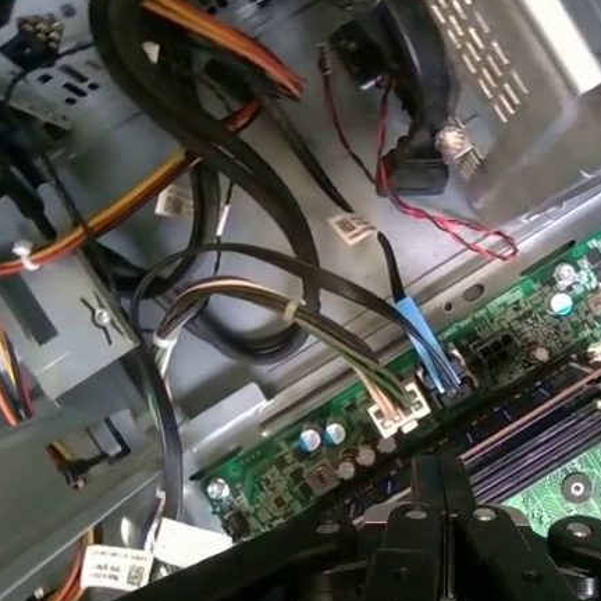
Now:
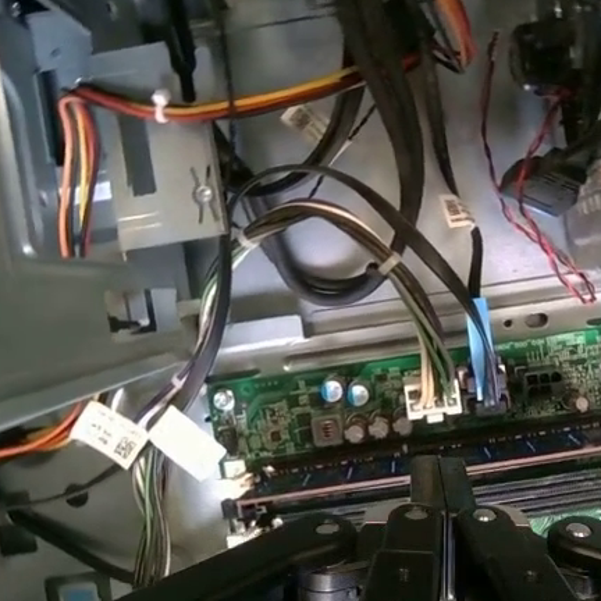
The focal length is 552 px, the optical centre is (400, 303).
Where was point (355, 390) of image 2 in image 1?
[330, 430]
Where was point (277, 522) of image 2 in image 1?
hidden
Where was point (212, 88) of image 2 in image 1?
[67, 218]
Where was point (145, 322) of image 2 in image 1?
[116, 449]
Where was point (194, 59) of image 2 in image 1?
[40, 198]
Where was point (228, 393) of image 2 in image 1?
[219, 480]
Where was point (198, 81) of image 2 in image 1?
[51, 217]
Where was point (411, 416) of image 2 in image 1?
[386, 434]
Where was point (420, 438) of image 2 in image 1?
[411, 447]
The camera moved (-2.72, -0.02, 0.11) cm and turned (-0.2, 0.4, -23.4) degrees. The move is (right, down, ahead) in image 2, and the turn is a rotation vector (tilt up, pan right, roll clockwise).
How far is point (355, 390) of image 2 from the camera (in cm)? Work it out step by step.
In image 1: (330, 430)
Lens distortion: small
Without the rotation = (330, 430) rotated by (0.2, -0.4, 23.4) degrees = (282, 389)
Parallax in x = 282 - 355 = -73 px
Pixels from centre = 282 - 400 = -118 px
Depth = (focal length × move right - pixels from centre × move ahead) / parallax = (552 × (-2.72) - (-118) × 0.11) / (-73) = (-1501.44 - (-12.98)) / (-73) = -1488.46 / (-73) = 20.4 cm
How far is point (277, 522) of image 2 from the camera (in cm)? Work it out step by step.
In image 1: hidden, so can't triangulate
Estimated depth ≈ 19.8 cm
